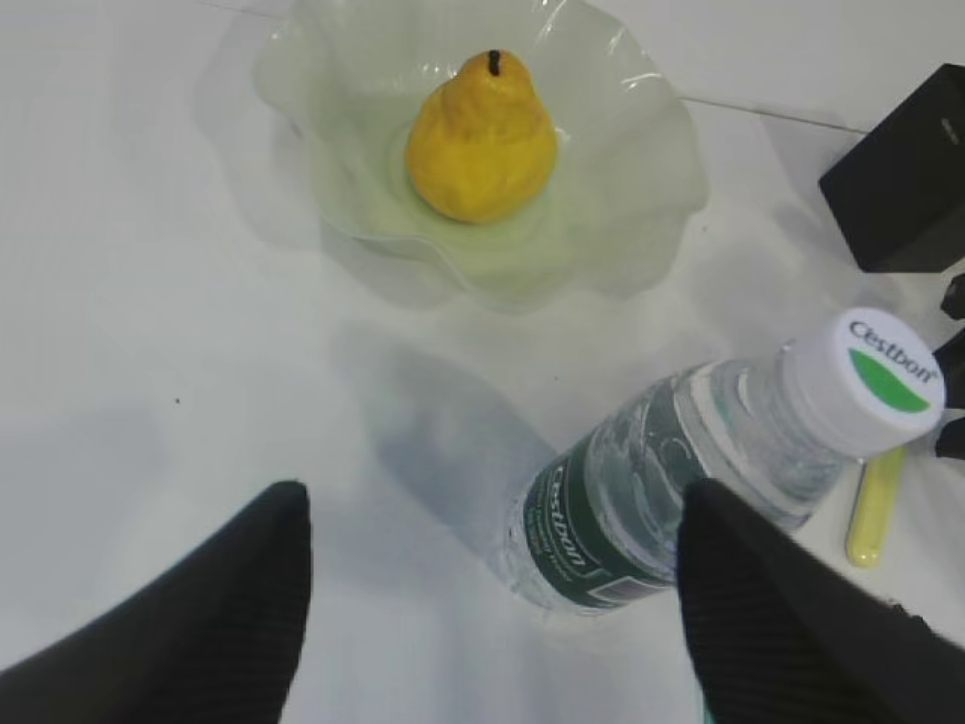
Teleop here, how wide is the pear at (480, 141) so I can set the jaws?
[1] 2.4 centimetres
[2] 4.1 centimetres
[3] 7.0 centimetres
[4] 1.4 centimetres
3

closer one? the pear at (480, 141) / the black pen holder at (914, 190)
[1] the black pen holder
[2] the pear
2

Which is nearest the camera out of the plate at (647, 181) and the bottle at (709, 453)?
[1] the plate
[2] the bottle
2

